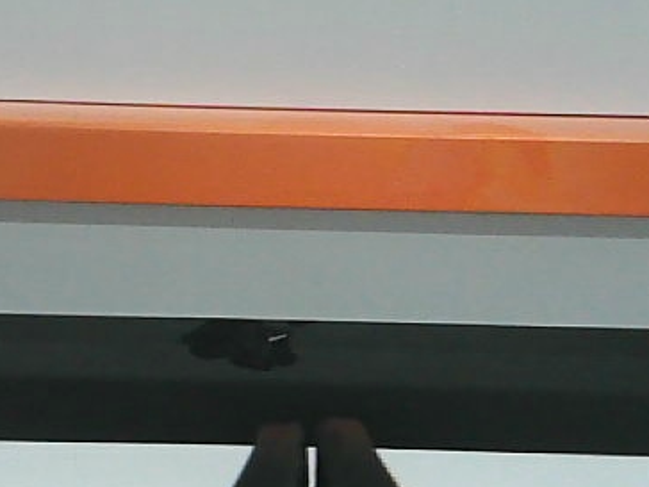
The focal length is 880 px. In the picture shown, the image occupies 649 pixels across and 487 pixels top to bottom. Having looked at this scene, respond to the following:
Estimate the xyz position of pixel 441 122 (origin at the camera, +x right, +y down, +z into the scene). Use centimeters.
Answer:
(3.1, -3.2, 23.8)

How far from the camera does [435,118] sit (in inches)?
9.44

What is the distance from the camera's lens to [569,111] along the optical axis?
0.244m

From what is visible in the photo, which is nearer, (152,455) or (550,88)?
(550,88)

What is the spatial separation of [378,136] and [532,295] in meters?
0.067

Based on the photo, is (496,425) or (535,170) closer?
(535,170)

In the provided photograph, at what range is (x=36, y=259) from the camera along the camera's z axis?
0.245 meters

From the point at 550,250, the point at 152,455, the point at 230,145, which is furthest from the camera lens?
the point at 152,455

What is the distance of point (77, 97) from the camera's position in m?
0.242

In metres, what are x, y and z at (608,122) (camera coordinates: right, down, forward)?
(0.076, -0.032, 0.239)

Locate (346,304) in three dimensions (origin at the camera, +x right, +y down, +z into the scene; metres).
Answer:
(0.006, 0.017, 0.253)

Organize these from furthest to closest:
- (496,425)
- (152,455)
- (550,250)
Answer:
1. (496,425)
2. (152,455)
3. (550,250)

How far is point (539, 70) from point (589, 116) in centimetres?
1.9

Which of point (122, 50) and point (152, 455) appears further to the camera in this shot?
point (152, 455)

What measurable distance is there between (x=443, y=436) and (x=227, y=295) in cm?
11.9

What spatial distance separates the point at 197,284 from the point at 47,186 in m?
0.050

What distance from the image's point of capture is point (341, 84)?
241mm

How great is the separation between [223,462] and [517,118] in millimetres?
134

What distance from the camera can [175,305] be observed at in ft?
0.832

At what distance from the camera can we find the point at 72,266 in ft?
0.810

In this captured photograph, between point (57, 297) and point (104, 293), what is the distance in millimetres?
14

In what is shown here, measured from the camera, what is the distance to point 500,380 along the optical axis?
1.210 ft

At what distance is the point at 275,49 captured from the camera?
0.238 m
